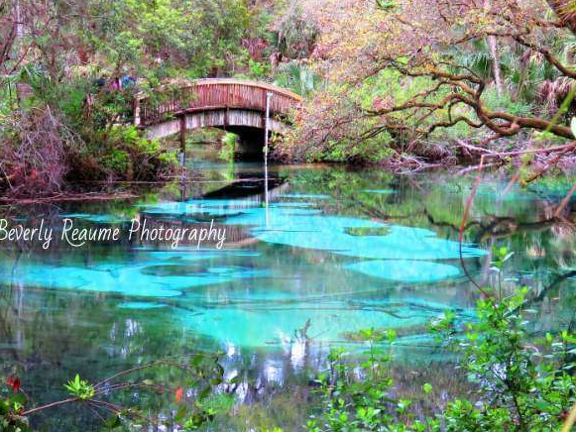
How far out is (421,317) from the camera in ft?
25.9

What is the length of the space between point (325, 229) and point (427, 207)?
3584 millimetres

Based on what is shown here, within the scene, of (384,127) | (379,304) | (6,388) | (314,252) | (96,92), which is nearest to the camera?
(6,388)

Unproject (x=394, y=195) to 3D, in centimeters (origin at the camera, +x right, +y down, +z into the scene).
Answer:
(250, -49, 1797)

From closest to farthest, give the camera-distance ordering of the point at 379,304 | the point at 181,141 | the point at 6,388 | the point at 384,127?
the point at 6,388 → the point at 379,304 → the point at 384,127 → the point at 181,141

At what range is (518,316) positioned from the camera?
370cm

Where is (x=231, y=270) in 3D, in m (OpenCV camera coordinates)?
(-0.76, 0.74, 10.15)

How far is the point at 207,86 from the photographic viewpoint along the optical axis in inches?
862

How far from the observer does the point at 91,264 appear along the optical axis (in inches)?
411

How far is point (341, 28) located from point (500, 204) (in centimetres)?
513

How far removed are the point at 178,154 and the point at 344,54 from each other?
9.61 meters

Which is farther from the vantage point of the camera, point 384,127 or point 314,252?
point 384,127

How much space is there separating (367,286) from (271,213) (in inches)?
235

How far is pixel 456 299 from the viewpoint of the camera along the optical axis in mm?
8610

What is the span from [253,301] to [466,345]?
497 centimetres

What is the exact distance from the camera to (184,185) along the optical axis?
19.7 meters

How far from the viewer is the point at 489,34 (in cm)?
1233

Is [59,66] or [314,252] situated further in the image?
[59,66]

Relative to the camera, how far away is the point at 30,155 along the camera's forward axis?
1502cm

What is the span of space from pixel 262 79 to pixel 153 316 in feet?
84.0

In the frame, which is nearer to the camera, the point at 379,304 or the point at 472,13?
the point at 379,304

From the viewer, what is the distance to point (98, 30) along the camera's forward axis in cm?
1585

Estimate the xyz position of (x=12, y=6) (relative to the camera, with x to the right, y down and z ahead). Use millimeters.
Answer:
(-5646, -4293, 15108)
